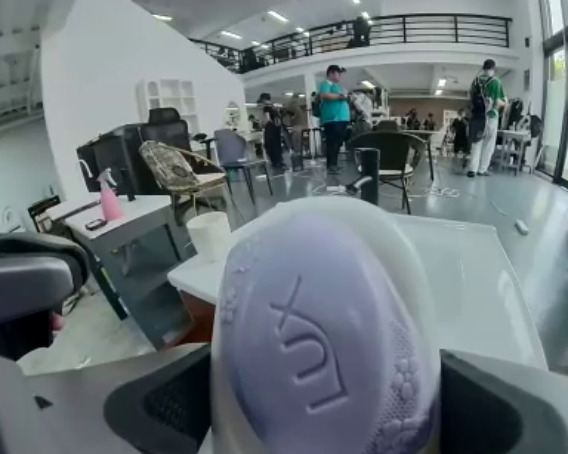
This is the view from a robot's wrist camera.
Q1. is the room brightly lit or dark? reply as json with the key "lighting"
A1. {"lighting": "bright"}

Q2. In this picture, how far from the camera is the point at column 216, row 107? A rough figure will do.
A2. 4471 mm

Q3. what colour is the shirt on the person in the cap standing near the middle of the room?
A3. their shirt is teal.

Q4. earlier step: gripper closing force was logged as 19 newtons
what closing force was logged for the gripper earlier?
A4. the gripper's closing force was logged as 19 newtons.

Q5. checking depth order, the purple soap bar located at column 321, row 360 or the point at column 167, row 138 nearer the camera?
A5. the purple soap bar located at column 321, row 360

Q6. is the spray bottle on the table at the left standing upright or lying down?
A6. it's standing upright.

